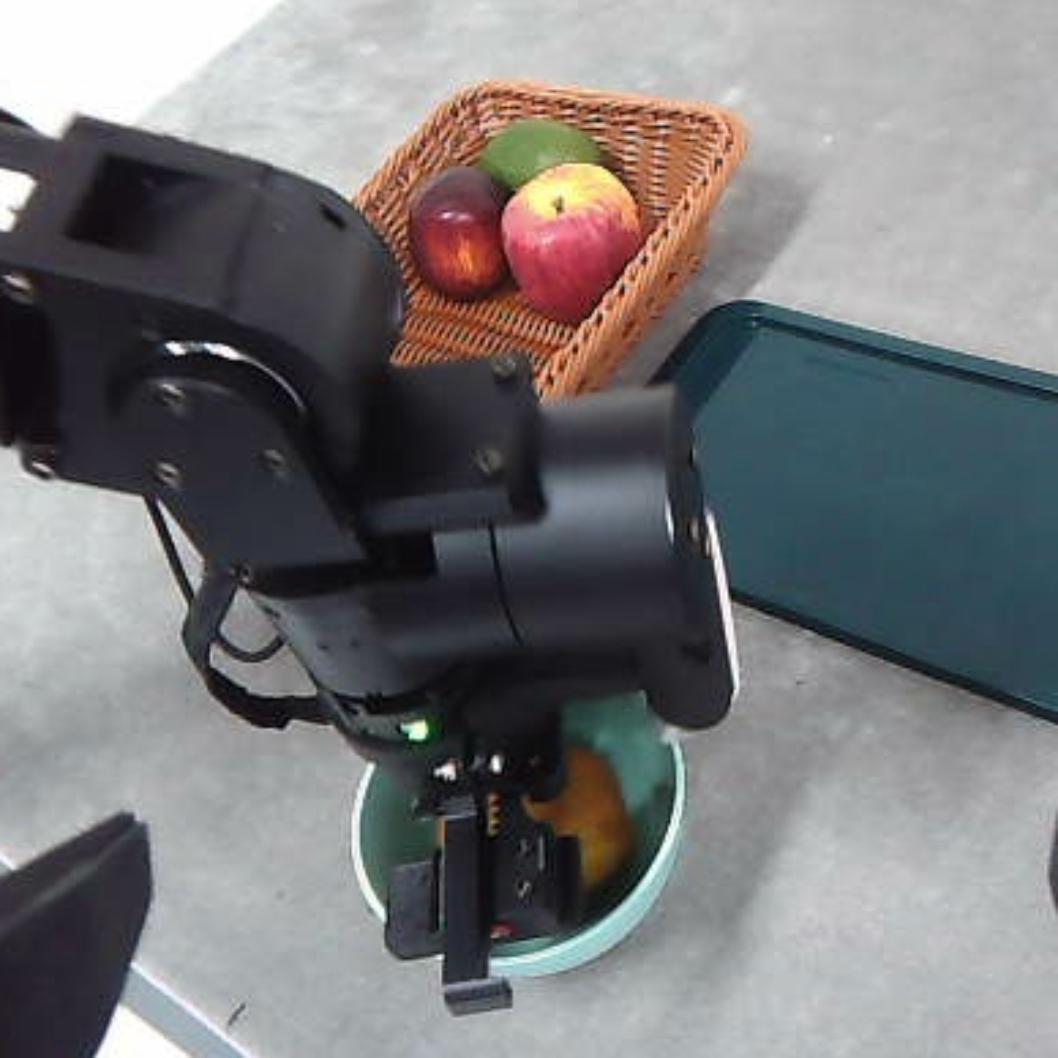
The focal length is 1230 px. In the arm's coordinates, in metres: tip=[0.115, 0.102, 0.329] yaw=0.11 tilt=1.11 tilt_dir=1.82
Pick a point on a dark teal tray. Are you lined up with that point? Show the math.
Dark teal tray: pixel (1018, 533)
Going straight down, the gripper lands: below the image
Gap right in the image ≈ 0.097 m
Gap up in the image ≈ 0.286 m
Image right, in the arm's axes = (cos(yaw), sin(yaw)) = (cos(0.11), sin(0.11)) = (0.994, 0.110)
Image up, in the arm's axes = (-sin(yaw), cos(yaw)) = (-0.110, 0.994)
Move = gap right × image right + gap up × image up = 0.097 × (0.994, 0.110) + 0.286 × (-0.110, 0.994) = (0.065, 0.295) m
Target = tip + move = (0.115, 0.102) + (0.065, 0.295) = (0.180, 0.397) m
Length of the move = √(0.065² + 0.295²) = 0.302 m
Lined up (within 0.02 m)? 0.302 ≥ 0.02, so no
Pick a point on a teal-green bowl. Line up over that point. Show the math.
Teal-green bowl: pixel (617, 723)
Going straight down, the gripper lands: below the image
Gap right in the image ≈ -0.064 m
Gap up in the image ≈ 0.191 m
Image right, in the arm's axes = (cos(yaw), sin(yaw)) = (cos(0.11), sin(0.11)) = (0.994, 0.110)
Image up, in the arm's axes = (-sin(yaw), cos(yaw)) = (-0.110, 0.994)
Move = gap right × image right + gap up × image up = -0.064 × (0.994, 0.110) + 0.191 × (-0.110, 0.994) = (-0.085, 0.183) m
Target = tip + move = (0.115, 0.102) + (-0.085, 0.183) = (0.030, 0.285) m
Length of the move = √((-0.085)² + 0.183²) = 0.202 m
Lined up before moving (within 0.02 m)? 0.202 ≥ 0.02, so no
